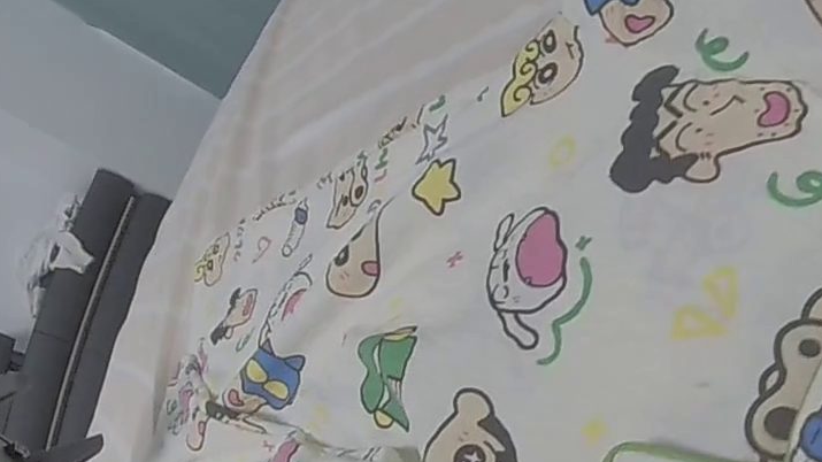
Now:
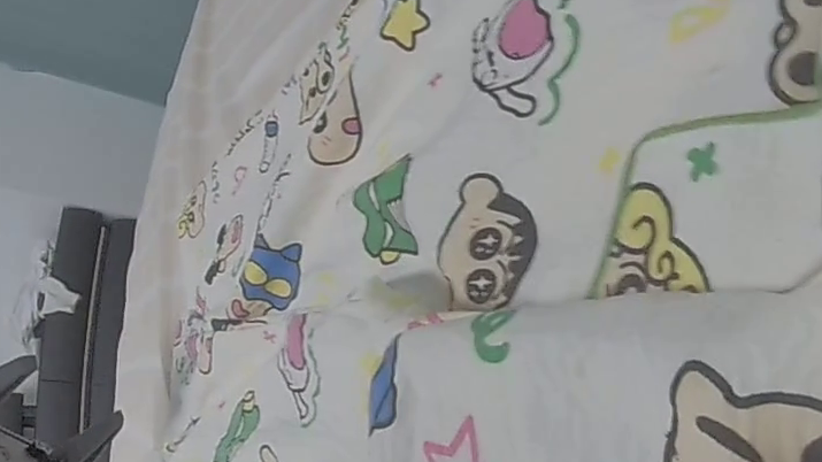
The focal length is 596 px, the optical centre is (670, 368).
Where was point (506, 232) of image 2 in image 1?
[489, 456]
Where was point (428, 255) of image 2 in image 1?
[416, 440]
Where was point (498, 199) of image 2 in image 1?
[488, 419]
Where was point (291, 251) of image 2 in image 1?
[294, 360]
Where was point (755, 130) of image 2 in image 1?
out of view
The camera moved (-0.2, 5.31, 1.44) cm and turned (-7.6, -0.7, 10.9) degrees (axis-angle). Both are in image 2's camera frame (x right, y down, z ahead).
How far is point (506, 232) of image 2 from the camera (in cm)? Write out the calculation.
In image 1: (489, 456)
Lens distortion: small
Corrected for the turn = (489, 456) rotated by (7.6, 0.7, -10.9) degrees = (512, 408)
Parallax in y = 408 - 232 = 176 px
Pixels from centre = 408 - 368 = 40 px
Depth = (focal length * move down - pixels from centre * move ahead) / parallax = (596 * 5.31 - 40 * 1.44) / 176 = (3164.76 - 57.6) / 176 = 3107.16 / 176 = 17.7 cm
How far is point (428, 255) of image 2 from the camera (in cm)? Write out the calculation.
In image 1: (416, 440)
Lens distortion: too large to triangulate
Depth by eye ~ 18.7 cm
